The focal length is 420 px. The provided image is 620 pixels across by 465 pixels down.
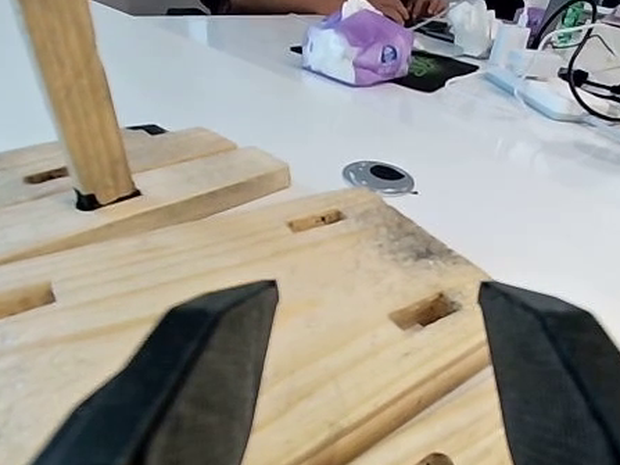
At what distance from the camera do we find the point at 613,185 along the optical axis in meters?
0.388

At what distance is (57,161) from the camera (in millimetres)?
274

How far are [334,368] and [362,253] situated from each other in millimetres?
77

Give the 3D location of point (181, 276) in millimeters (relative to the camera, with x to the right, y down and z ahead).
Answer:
(-55, 20, 188)

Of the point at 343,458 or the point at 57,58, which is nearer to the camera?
the point at 343,458

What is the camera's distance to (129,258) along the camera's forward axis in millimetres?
196

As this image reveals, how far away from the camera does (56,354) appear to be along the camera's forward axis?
150mm

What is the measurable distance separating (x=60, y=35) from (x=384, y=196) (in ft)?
0.677

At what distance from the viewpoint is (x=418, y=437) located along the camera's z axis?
13.0 centimetres

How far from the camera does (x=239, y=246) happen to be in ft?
0.691

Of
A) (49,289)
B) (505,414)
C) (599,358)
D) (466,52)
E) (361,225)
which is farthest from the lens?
(466,52)

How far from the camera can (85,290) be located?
6.97 inches

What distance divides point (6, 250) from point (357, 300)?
0.501ft

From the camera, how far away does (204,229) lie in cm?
22.0

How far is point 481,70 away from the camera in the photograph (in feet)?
2.523

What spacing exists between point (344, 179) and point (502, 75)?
1.559 ft

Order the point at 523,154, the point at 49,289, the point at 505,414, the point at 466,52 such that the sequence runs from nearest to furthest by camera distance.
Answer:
the point at 505,414
the point at 49,289
the point at 523,154
the point at 466,52

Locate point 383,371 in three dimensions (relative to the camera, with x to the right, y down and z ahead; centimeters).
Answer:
(2.7, 5.1, 14.9)

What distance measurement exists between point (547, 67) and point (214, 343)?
27.77 inches

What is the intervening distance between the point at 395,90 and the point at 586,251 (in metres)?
0.370

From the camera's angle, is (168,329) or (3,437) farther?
(3,437)

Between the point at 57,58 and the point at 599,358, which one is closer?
the point at 599,358

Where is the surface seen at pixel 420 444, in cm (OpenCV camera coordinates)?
(3.6, 6.9, 12.8)
